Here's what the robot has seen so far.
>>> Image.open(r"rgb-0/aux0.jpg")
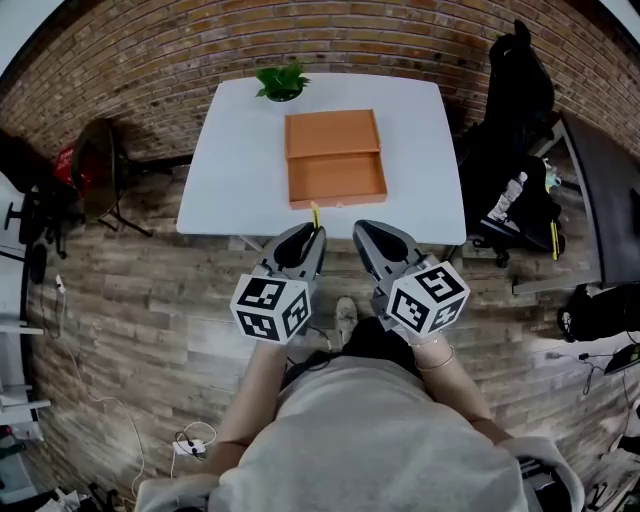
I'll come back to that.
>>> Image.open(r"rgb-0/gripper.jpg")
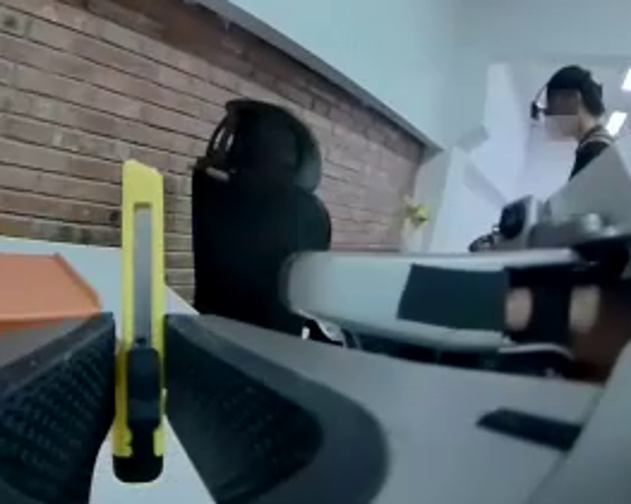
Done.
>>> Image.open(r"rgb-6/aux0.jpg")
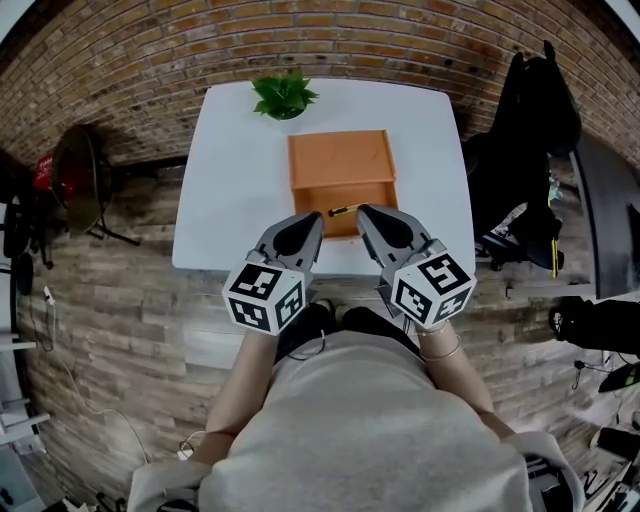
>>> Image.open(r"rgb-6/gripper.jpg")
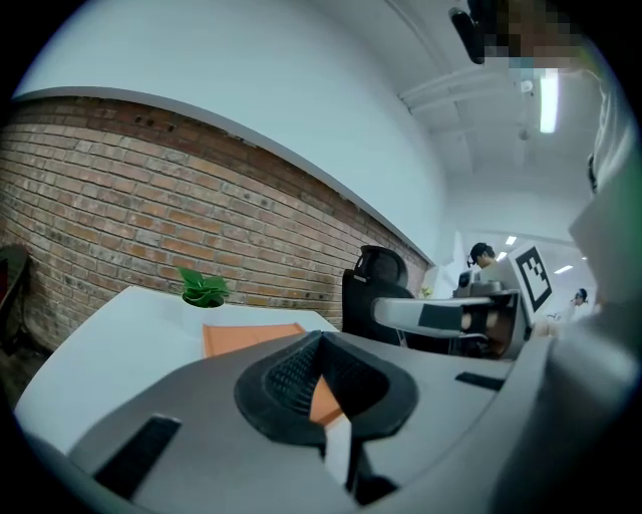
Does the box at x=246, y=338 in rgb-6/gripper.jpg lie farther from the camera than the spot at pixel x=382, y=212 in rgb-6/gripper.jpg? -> Nope
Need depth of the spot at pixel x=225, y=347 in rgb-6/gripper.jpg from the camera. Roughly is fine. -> Approximately 9 in.
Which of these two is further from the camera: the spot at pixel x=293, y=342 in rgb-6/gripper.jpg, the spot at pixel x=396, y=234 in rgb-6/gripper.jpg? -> The spot at pixel x=396, y=234 in rgb-6/gripper.jpg, it's more distant.
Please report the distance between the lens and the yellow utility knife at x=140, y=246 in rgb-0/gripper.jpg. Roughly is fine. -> 4 in or so.
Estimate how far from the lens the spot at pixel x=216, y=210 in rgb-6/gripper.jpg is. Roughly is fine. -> The camera is 22 in from the spot at pixel x=216, y=210 in rgb-6/gripper.jpg.
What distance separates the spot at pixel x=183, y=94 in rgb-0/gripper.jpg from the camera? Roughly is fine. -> The depth is 36 in.
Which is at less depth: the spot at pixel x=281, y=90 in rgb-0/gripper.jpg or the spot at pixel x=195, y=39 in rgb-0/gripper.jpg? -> It looks like the spot at pixel x=195, y=39 in rgb-0/gripper.jpg is nearer.
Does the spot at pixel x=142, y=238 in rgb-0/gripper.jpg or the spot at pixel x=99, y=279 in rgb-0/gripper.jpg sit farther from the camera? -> Probably the spot at pixel x=99, y=279 in rgb-0/gripper.jpg.
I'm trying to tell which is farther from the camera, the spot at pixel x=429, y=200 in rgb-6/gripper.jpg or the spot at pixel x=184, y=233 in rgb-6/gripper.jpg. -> The more distant is the spot at pixel x=429, y=200 in rgb-6/gripper.jpg.
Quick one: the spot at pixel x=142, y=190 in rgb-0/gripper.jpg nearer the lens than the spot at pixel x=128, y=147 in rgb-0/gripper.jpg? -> Yep
